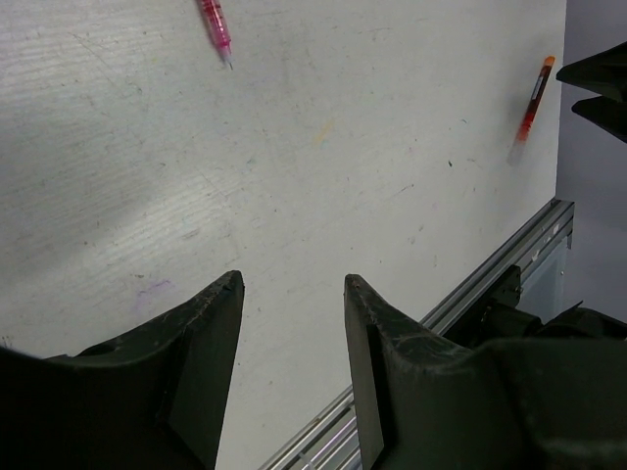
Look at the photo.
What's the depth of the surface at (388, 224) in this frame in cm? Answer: approx. 34.6cm
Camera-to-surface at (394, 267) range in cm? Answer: approx. 36.8cm
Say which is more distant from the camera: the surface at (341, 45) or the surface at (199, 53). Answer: the surface at (341, 45)
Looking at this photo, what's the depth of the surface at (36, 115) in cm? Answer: approx. 17.1cm
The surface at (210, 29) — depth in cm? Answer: approx. 20.9cm
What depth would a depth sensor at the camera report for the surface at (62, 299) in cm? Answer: approx. 19.4cm
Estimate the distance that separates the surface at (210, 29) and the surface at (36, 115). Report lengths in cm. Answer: approx. 9.8cm
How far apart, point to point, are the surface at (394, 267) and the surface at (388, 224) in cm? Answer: approx. 4.7cm
